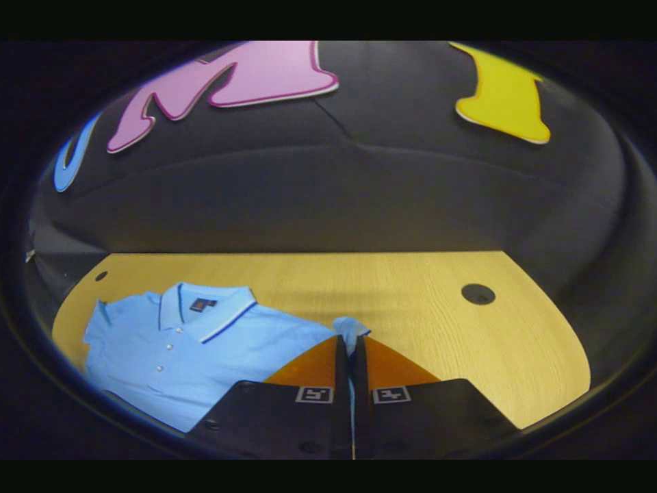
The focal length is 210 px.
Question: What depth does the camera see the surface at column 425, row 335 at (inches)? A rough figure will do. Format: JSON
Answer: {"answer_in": 8}

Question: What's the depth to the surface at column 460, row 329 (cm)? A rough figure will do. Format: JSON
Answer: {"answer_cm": 19}

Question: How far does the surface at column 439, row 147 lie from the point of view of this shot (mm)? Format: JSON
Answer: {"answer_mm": 220}

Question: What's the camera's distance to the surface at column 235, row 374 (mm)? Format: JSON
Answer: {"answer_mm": 149}

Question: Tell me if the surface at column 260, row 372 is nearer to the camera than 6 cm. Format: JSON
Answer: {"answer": false}

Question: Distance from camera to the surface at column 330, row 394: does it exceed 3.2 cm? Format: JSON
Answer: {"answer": true}

